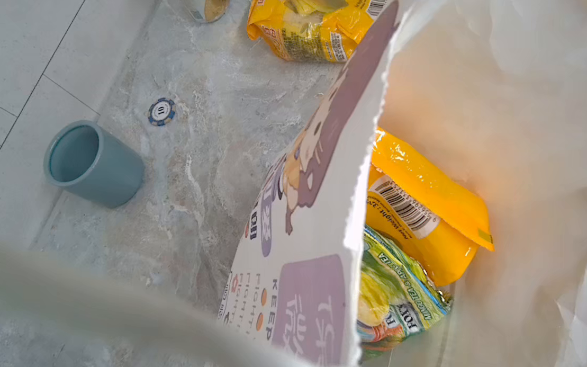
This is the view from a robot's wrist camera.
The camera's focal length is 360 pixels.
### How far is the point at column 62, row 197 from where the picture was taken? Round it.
0.51 meters

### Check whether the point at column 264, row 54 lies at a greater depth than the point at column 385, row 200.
yes

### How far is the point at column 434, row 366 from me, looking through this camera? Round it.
0.30 meters

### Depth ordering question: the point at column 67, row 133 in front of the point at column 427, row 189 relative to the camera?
no

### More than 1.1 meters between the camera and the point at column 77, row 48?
no

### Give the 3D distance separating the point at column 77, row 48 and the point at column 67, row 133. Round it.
0.16 meters

